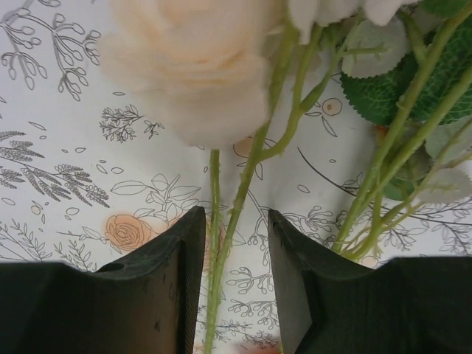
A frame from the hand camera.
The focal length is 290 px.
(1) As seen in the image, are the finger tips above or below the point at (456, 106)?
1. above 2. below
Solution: 2. below
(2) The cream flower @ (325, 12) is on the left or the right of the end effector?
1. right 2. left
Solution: 1. right
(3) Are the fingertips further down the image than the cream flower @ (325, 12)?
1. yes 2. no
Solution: 1. yes
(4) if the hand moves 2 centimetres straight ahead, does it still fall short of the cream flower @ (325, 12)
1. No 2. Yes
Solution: 2. Yes
